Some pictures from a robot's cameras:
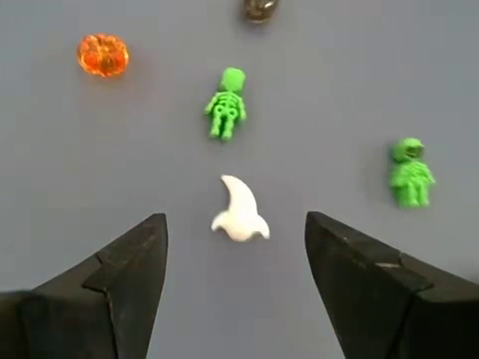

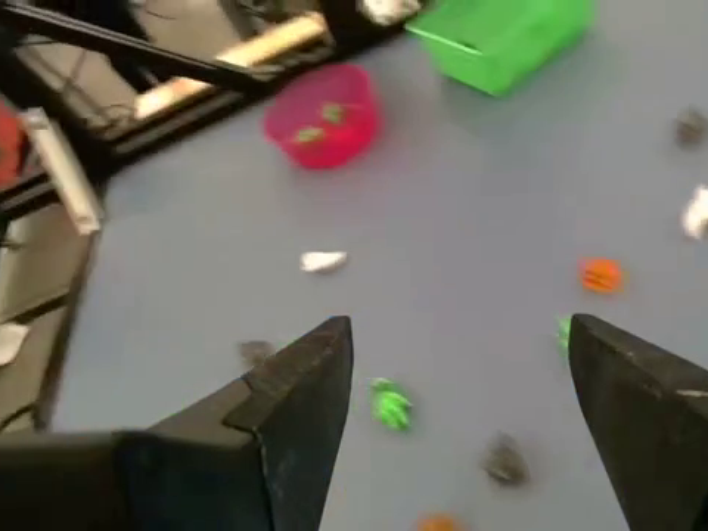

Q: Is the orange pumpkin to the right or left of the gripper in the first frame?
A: Left
